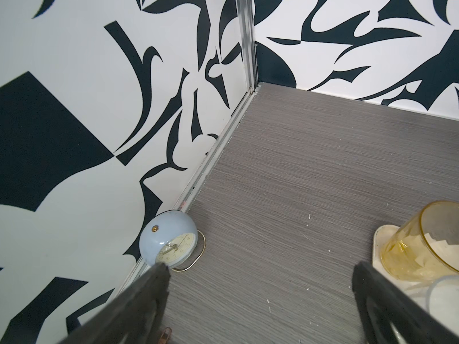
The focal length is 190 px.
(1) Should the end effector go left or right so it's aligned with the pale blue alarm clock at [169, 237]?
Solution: Left
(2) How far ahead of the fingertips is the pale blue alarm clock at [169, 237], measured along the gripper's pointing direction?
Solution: ~6 in
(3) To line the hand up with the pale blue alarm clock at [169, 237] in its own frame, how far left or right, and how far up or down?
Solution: 5 in to the left, 5 in down
